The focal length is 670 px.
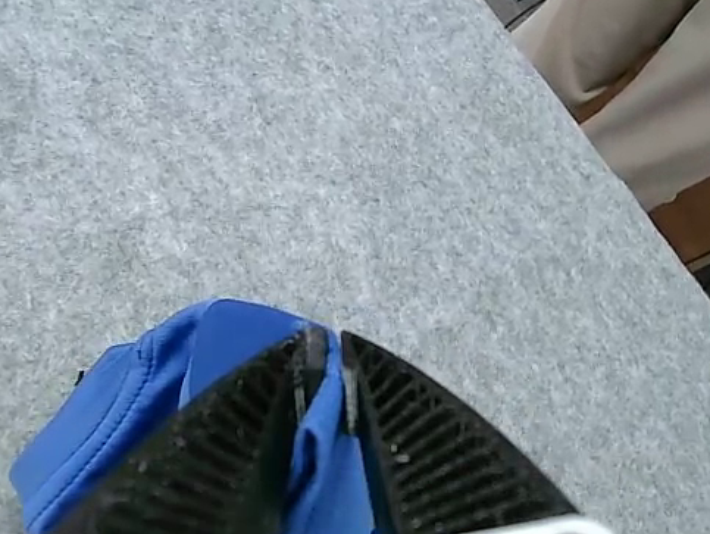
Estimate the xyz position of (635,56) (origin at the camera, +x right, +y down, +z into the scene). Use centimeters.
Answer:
(33.6, -25.2, 79.1)

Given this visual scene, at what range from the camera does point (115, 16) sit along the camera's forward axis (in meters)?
0.41

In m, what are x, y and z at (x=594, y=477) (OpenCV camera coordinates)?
(0.133, 0.116, 0.378)

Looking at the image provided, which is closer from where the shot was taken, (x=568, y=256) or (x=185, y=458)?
(x=185, y=458)

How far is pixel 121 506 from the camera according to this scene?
0.294 ft

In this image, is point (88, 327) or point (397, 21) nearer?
point (88, 327)

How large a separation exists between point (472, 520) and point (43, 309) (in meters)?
0.29

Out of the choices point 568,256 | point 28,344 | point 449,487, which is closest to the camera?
point 449,487

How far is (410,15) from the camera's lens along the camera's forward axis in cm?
49.5

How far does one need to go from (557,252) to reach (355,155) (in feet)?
0.48

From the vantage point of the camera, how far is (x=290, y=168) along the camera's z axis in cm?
40.5

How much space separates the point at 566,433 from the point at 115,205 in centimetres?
28.1

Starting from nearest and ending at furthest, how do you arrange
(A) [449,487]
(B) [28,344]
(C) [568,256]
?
(A) [449,487] < (B) [28,344] < (C) [568,256]

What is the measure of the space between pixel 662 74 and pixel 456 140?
1.412ft

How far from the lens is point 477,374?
0.38m

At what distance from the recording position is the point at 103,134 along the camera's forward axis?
1.233 feet

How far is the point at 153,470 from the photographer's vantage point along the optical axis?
96 mm

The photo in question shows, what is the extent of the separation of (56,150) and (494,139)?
0.926ft

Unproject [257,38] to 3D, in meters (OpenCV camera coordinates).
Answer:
(-0.065, -0.152, 0.440)

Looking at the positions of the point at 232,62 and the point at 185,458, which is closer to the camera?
the point at 185,458

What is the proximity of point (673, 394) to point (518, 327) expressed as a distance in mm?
109

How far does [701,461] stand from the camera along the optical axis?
1.326 feet

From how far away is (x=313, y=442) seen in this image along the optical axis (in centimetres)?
12.0
